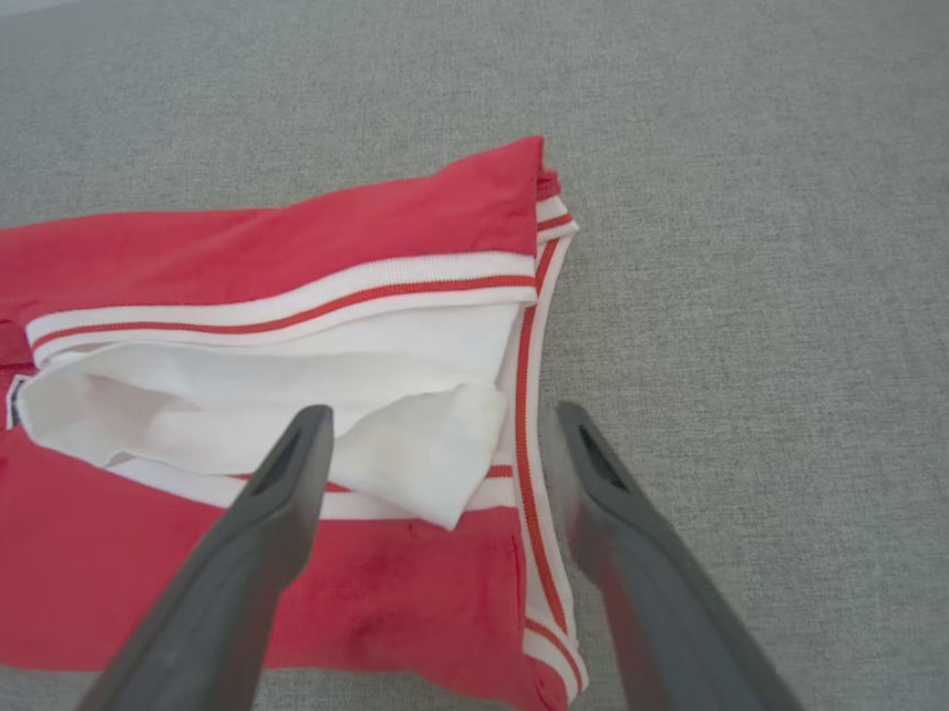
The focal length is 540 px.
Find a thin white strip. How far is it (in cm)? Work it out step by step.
Position in the image: (464, 265)
Endpoints: (28, 338), (530, 258)
Size in the image = √((530 - 28)² + (338 - 258)²) = 508 px
Actual size ≈ 17.0 cm
Distance from the camera = focal length · actual size / size in the image = 540 · 17.0 / 508 = 18.1 cm
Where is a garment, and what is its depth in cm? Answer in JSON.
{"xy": [130, 333], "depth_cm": 17.8}
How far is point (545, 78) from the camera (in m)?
0.230
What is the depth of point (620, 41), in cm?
23.6
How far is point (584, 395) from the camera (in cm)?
17.7
